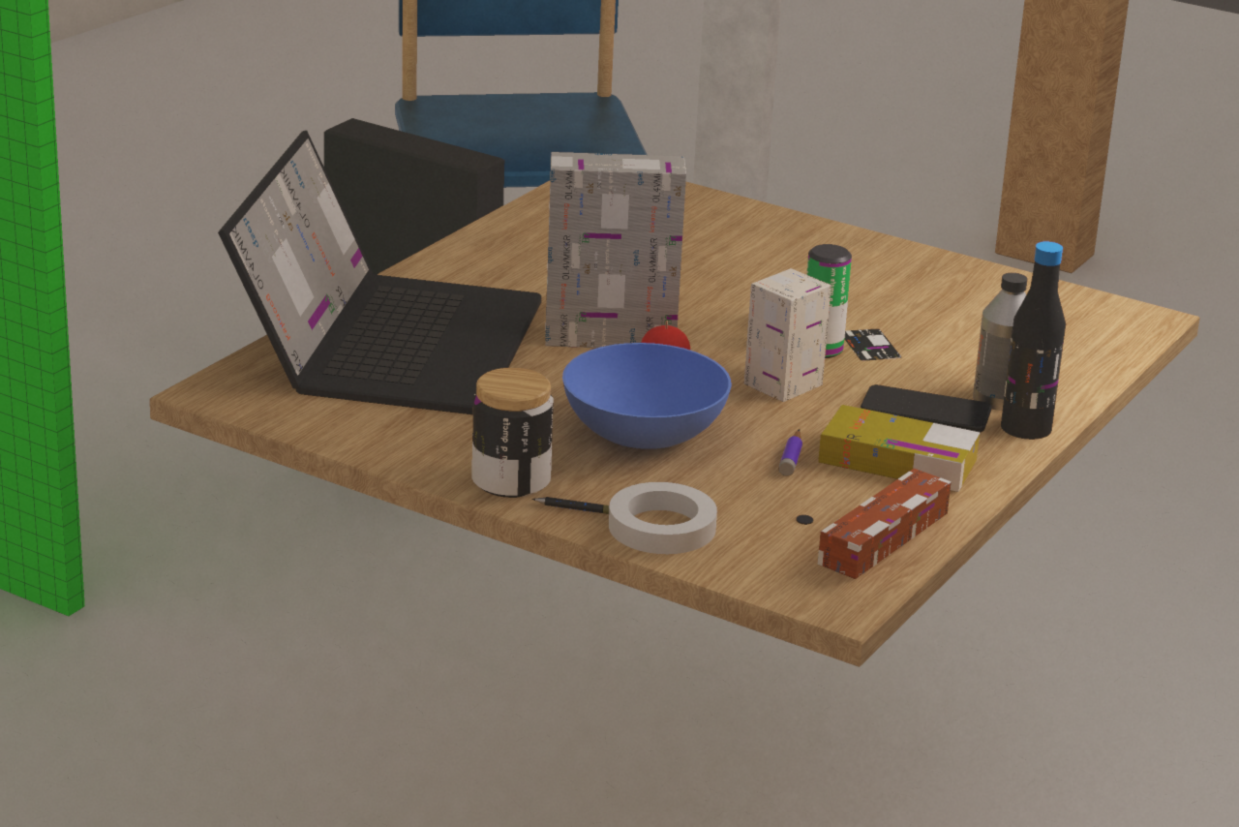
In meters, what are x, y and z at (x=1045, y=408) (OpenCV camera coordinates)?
(0.495, -0.006, 2.975)

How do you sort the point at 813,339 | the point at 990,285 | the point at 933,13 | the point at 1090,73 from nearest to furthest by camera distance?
the point at 813,339, the point at 990,285, the point at 1090,73, the point at 933,13

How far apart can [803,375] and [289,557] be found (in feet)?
4.785

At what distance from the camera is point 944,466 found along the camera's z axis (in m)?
2.858

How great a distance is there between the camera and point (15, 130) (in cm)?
371.9

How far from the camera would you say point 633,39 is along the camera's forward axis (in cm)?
673.3

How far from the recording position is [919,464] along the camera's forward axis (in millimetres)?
2868

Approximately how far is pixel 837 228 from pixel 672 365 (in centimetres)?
60.6

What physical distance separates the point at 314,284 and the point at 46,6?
79.9 cm

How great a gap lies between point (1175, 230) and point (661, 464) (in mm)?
3088

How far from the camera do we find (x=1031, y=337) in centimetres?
293.3

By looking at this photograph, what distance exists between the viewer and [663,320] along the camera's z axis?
3.145m

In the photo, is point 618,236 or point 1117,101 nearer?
point 618,236

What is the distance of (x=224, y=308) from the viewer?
5.130 meters

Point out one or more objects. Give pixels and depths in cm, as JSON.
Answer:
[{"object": "box", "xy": [884, 523], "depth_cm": 271.0}, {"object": "jar", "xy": [512, 432], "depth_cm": 276.8}]

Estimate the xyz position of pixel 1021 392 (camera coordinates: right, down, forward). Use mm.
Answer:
(465, -24, 2966)

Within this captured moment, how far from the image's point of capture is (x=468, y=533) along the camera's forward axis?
436.3cm

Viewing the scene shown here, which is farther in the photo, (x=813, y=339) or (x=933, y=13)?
(x=933, y=13)
